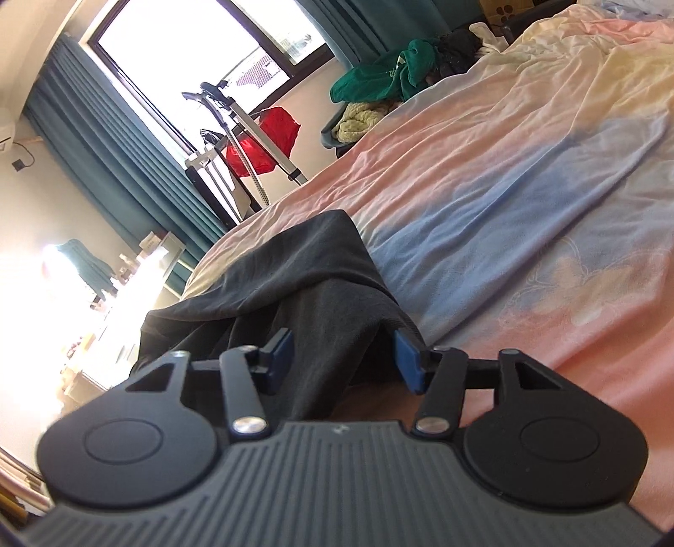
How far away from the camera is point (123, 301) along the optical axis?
4.436 ft

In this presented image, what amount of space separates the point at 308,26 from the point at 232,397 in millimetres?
2046

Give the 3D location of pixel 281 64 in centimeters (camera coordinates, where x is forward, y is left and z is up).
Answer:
(163.4, 38.9, 123.6)

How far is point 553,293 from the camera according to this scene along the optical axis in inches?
7.40

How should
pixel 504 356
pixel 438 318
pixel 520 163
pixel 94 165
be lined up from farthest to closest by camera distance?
pixel 94 165
pixel 520 163
pixel 438 318
pixel 504 356

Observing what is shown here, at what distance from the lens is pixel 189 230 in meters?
2.022

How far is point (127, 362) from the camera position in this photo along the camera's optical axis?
1.166 meters

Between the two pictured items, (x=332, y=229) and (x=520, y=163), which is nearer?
(x=332, y=229)

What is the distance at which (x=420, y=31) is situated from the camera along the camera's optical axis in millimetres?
1353

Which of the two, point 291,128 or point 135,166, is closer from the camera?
point 291,128

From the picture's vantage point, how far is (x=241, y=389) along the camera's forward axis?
0.072m

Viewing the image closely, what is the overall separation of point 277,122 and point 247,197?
390 millimetres

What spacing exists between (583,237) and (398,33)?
5.618 feet

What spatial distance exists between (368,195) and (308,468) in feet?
1.498

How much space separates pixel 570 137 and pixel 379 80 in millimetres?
1322

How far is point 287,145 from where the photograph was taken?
1.393 metres

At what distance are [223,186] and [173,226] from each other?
3.457 feet

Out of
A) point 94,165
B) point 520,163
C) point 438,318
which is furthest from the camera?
point 94,165

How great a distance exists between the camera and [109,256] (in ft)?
5.986

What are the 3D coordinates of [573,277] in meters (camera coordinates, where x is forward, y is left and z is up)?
(0.183, -0.166, -0.010)

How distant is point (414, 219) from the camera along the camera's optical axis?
37.3 cm

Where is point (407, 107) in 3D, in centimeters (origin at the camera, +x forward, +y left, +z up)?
(57.6, -12.9, 31.9)
